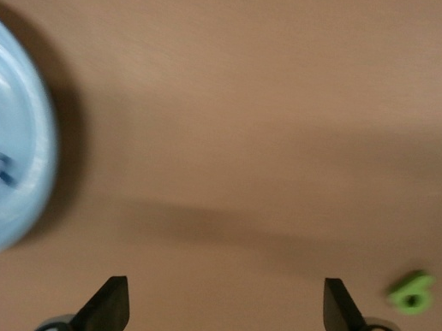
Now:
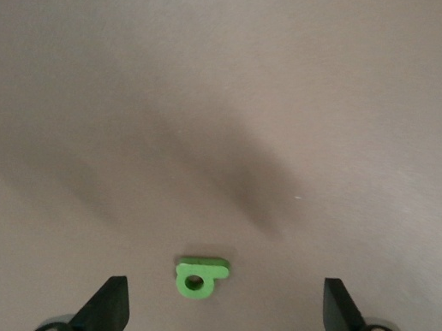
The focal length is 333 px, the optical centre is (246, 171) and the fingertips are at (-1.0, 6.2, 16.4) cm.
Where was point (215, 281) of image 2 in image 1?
[427, 296]
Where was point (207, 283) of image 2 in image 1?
[422, 299]
